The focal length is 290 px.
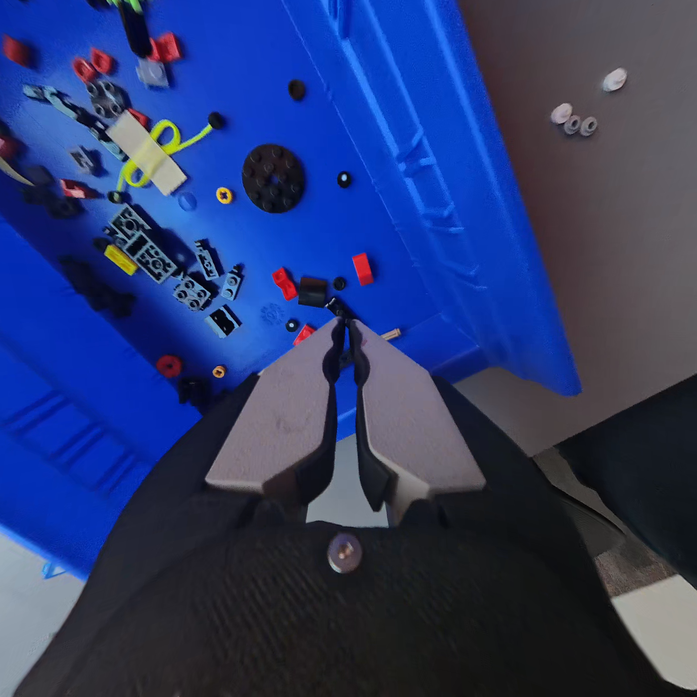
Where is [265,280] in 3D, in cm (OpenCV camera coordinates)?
(-5.0, -4.1, 17.7)

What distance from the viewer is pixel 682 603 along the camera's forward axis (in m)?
1.50

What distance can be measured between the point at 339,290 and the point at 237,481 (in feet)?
0.43

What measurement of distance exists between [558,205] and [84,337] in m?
0.28

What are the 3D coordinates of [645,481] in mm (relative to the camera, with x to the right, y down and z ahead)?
(319, 143, 315)

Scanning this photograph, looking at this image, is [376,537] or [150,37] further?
[150,37]

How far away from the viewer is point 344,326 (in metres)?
0.13

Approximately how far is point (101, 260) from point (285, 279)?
10.7 centimetres

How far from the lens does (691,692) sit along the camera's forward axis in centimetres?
22.9

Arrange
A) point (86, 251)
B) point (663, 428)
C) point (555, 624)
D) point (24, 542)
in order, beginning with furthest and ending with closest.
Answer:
point (663, 428) > point (86, 251) > point (24, 542) > point (555, 624)

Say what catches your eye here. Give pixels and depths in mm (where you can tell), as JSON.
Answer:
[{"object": "yellow-green string", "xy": [173, 148]}, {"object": "red brick", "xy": [363, 268], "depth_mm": 168}, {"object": "black round plate", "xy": [273, 178], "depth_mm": 153}, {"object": "blue tray", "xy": [264, 56], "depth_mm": 135}]

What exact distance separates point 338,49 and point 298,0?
3.2 cm

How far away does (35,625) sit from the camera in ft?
1.11

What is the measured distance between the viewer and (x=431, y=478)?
65 mm

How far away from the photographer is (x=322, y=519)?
26.9 centimetres

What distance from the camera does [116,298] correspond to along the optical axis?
0.573 ft

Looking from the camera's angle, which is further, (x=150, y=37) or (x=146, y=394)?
(x=146, y=394)

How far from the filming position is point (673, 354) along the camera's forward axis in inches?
8.07
